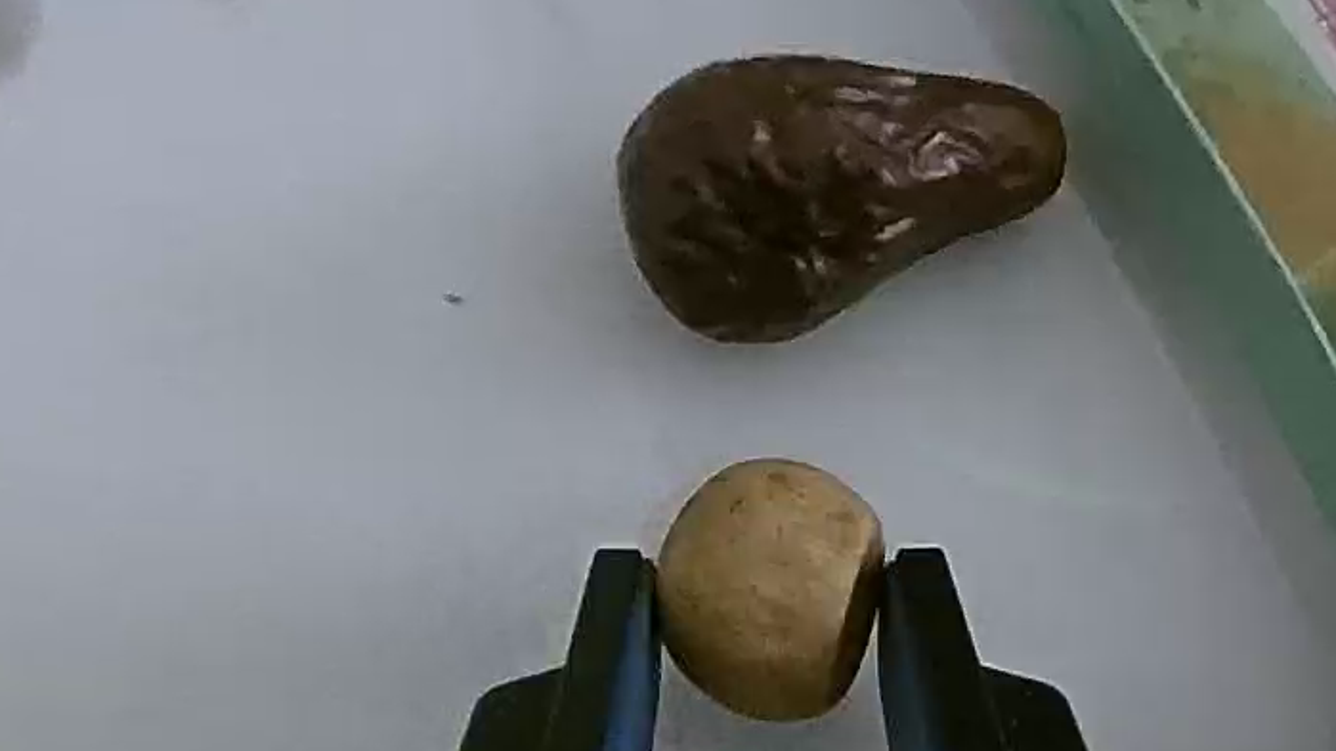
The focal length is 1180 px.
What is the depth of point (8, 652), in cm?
13.9
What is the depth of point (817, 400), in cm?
15.0
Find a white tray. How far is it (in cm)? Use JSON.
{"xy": [75, 339], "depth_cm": 15.6}
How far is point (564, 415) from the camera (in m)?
0.150
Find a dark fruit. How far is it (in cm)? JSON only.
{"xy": [776, 184], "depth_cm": 13.0}
